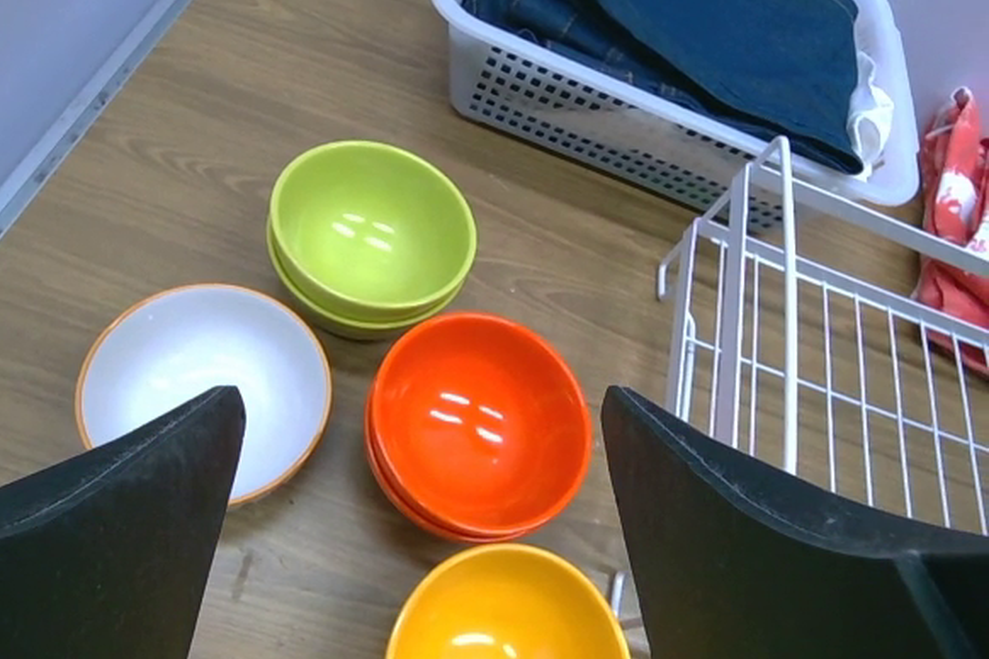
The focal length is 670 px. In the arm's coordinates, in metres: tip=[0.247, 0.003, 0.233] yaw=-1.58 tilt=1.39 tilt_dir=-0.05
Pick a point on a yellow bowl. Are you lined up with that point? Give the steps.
Yellow bowl: at (508, 653)
Spot straight below the gripper: (323, 564)
Offset right in the image ≈ 0.088 m
Offset up in the image ≈ -0.039 m
Image right, in the arm's axes = (cos(yaw), sin(yaw)) = (cos(-1.58), sin(-1.58)) = (-0.009, -1.000)
Image up, in the arm's axes = (-sin(yaw), cos(yaw)) = (1.000, -0.009)
Move = offset right × image right + offset up × image up = 0.088 × (-0.009, -1.000) + (-0.039) × (1.000, -0.009) = (-0.040, -0.088) m
New position = tip + move = (0.247, 0.003) + (-0.040, -0.088) = (0.207, -0.085) m
Length of the move = √((-0.040)² + (-0.088)²) = 0.097 m
Lined up (within 0.02 m)? 0.097 ≥ 0.02, so no
